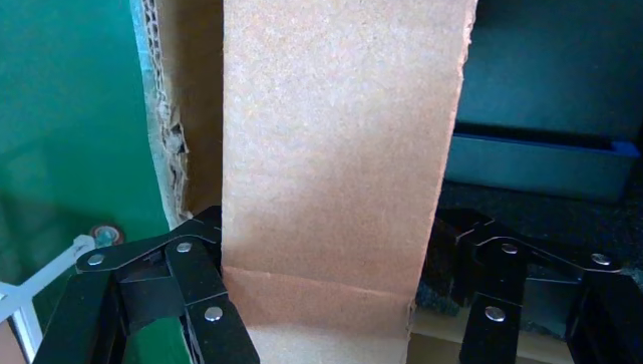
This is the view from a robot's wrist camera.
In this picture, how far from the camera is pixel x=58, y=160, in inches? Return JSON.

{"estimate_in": 47.3}

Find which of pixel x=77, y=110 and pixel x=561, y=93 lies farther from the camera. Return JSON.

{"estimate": "pixel x=77, y=110"}

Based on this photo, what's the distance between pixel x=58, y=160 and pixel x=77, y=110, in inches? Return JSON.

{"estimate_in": 8.2}

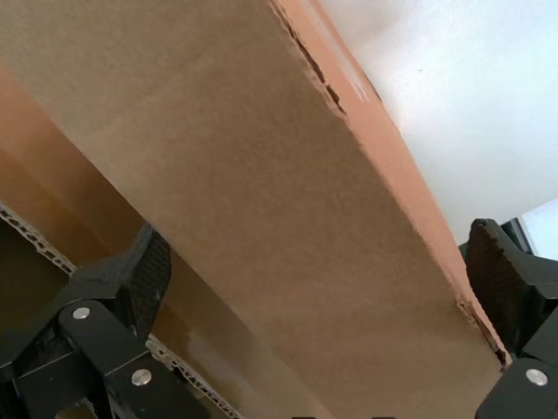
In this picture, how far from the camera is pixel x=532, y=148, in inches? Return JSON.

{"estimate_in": 13.4}

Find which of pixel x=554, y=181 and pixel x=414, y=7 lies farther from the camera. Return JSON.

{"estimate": "pixel x=554, y=181"}

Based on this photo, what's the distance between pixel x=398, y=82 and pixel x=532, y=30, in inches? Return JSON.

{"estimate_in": 3.4}

